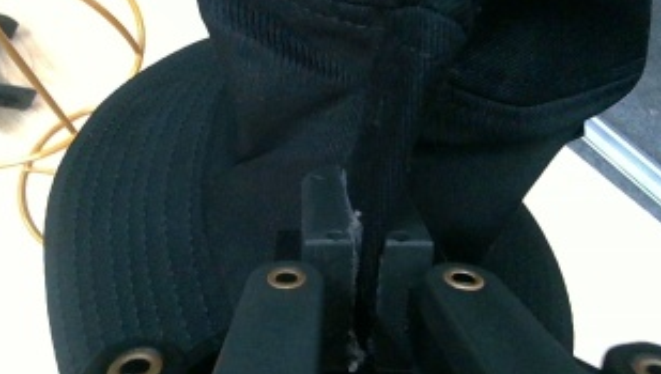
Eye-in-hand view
At what distance from the camera does the spot at 73,35 appear?
A. 46.6 inches
B. 30.0 inches
C. 19.3 inches
C. 19.3 inches
Which has the lower depth value, the spot at 600,227 or the spot at 43,372?
A. the spot at 43,372
B. the spot at 600,227
A. the spot at 43,372
distance camera the spot at 578,234
A. 18.0 inches
B. 49.9 inches
C. 30.0 inches
A. 18.0 inches
What's the range from the camera to the spot at 563,180?
A. 18.9 inches
B. 38.3 inches
A. 18.9 inches
